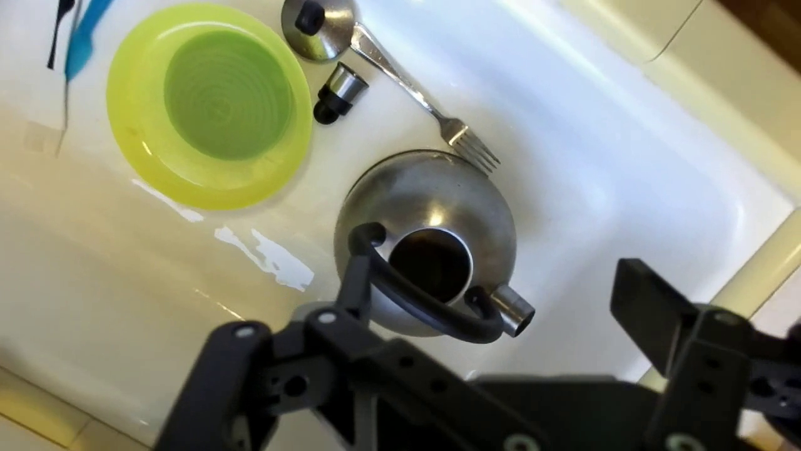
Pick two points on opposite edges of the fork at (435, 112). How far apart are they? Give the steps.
Physical size: about 20.5 cm
Opposite edges: (353, 31), (493, 170)
Apparent size = sqrt((493 - 353)^2 + (170 - 31)^2) = 197 px
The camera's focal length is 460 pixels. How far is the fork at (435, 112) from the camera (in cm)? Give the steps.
Depth = focal length * physical size / apparent size = 460 * 20.5 / 197 = 47.9 cm
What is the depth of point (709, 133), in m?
0.349
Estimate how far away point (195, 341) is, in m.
0.499
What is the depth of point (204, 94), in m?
0.438
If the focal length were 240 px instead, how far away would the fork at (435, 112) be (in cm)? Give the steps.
Depth = focal length * physical size / apparent size = 240 * 20.5 / 197 = 25.0 cm
